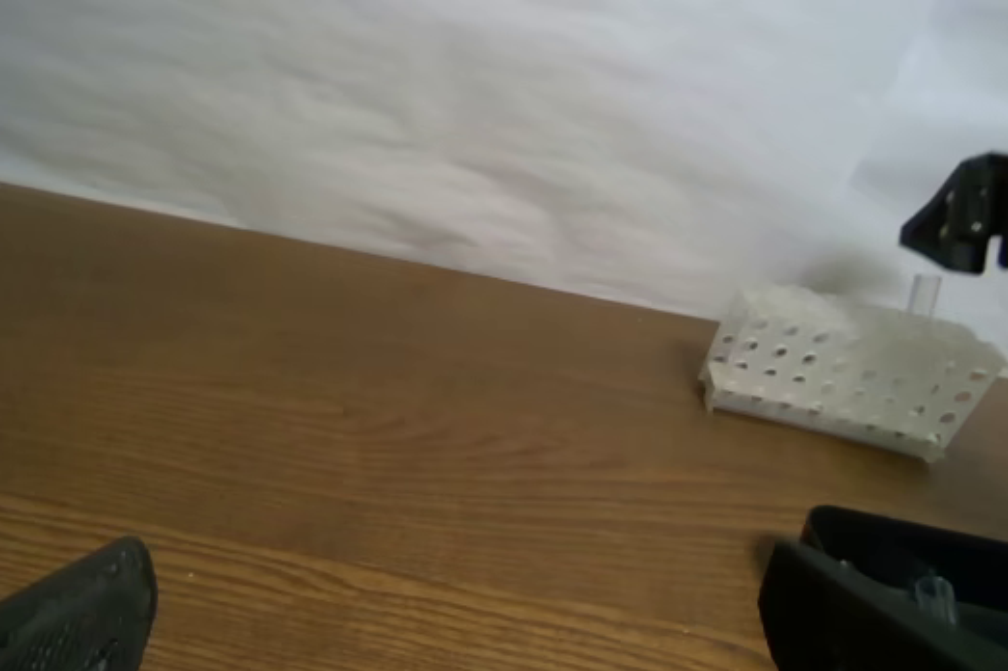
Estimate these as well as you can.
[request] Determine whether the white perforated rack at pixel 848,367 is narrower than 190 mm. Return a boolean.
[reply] True
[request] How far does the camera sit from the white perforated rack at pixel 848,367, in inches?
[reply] 17.8 in.
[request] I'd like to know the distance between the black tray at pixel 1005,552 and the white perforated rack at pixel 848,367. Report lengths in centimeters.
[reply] 15.3 cm.
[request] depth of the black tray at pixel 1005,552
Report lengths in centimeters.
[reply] 33.2 cm.
